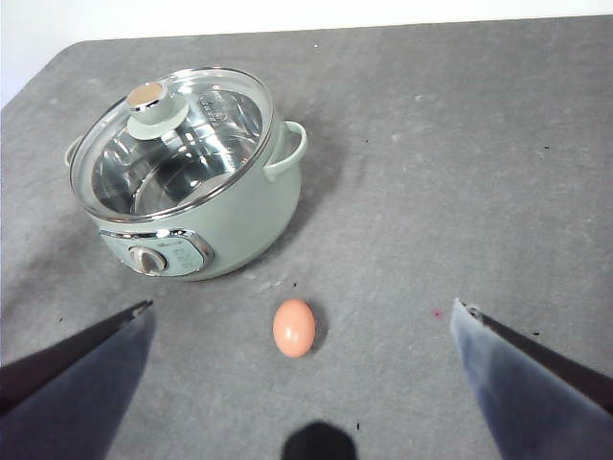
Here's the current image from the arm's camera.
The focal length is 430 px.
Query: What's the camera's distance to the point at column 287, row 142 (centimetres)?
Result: Somewhere near 47.0 cm.
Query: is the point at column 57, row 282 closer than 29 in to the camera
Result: yes
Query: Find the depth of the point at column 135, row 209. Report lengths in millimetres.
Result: 520 mm.
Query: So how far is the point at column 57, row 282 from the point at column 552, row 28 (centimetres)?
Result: Roughly 78.5 cm.
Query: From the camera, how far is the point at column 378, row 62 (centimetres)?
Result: Around 68.8 cm.
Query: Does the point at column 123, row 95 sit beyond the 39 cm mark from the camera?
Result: yes
